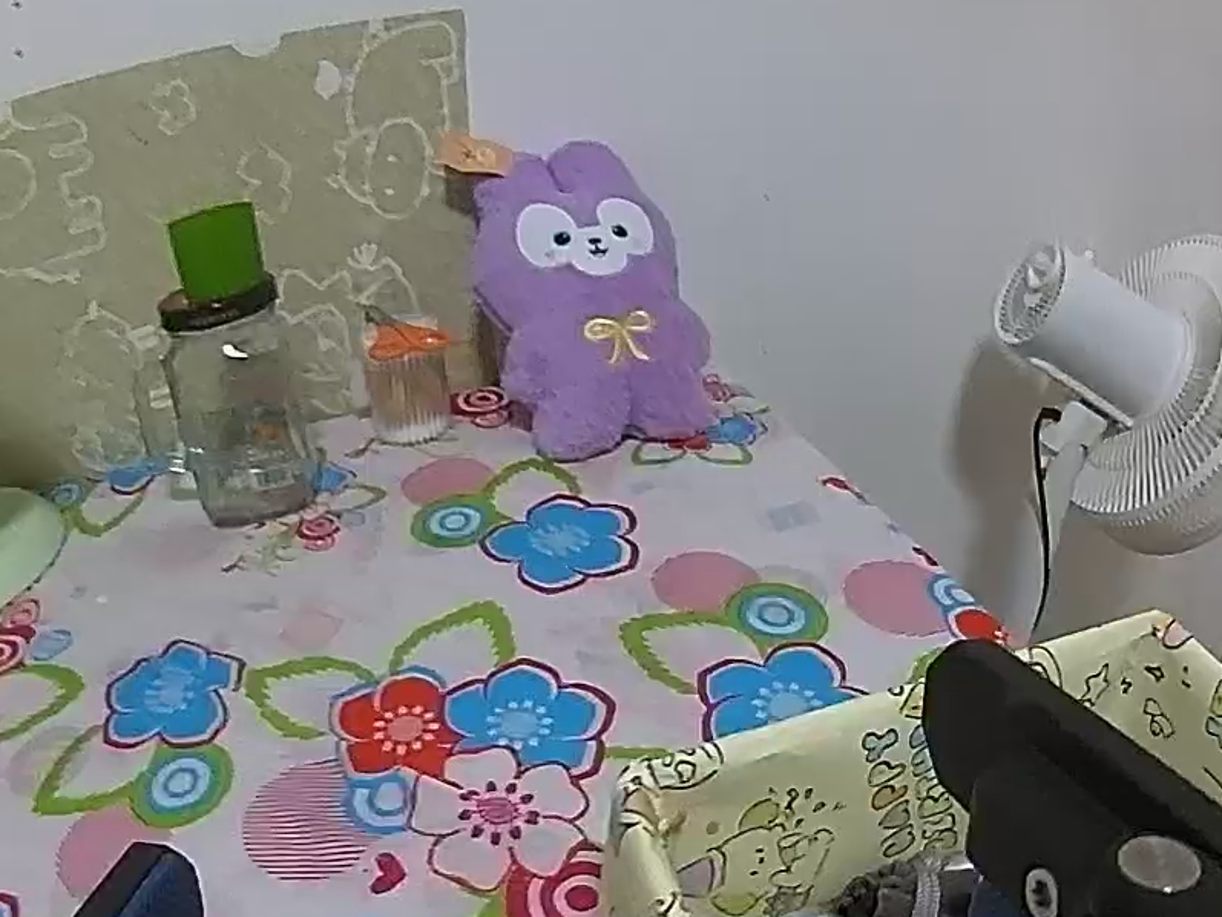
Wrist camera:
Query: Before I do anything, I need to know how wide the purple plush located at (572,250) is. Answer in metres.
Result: 0.117
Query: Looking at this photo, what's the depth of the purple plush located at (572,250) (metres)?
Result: 0.566
